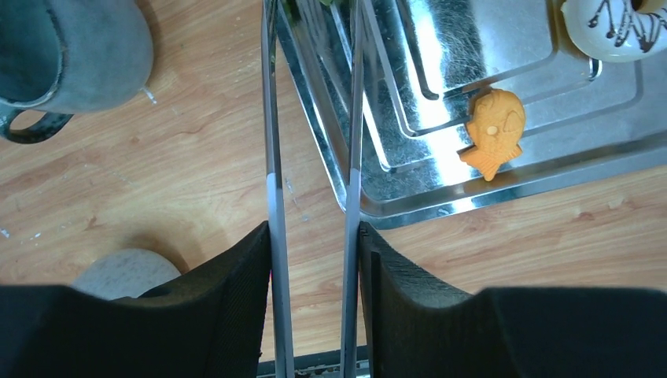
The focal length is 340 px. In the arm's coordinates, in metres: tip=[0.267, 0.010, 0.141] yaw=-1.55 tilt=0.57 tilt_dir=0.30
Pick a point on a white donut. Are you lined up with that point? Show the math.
White donut: at (619, 35)
Spot straight below the gripper: (350, 162)
Offset right in the picture ≈ 0.151 m
Offset up in the picture ≈ 0.088 m
Picture right, in the arm's axes = (cos(yaw), sin(yaw)) = (cos(-1.55), sin(-1.55)) = (0.021, -1.000)
Picture up, in the arm's axes = (-sin(yaw), cos(yaw)) = (1.000, 0.021)
Move = offset right × picture right + offset up × picture up = 0.151 × (0.021, -1.000) + 0.088 × (1.000, 0.021) = (0.091, -0.149) m
Goal = tip + move = (0.267, 0.010) + (0.091, -0.149) = (0.358, -0.139) m
Distance to move = √(0.091² + (-0.149)²) = 0.175 m
Lined up (within 0.02 m)? 0.175 ≥ 0.02, so no
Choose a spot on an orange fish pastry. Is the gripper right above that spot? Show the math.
Orange fish pastry: at (496, 125)
Spot straight below the gripper: (350, 162)
Offset right in the picture ≈ 0.099 m
Offset up in the picture ≈ 0.034 m
Picture right, in the arm's axes = (cos(yaw), sin(yaw)) = (cos(-1.55), sin(-1.55)) = (0.021, -1.000)
Picture up, in the arm's axes = (-sin(yaw), cos(yaw)) = (1.000, 0.021)
Move = offset right × picture right + offset up × picture up = 0.099 × (0.021, -1.000) + 0.034 × (1.000, 0.021) = (0.036, -0.098) m
Goal = tip + move = (0.267, 0.010) + (0.036, -0.098) = (0.303, -0.088) m
Distance to move = √(0.036² + (-0.098)²) = 0.104 m
Lined up (within 0.02 m)? 0.104 ≥ 0.02, so no
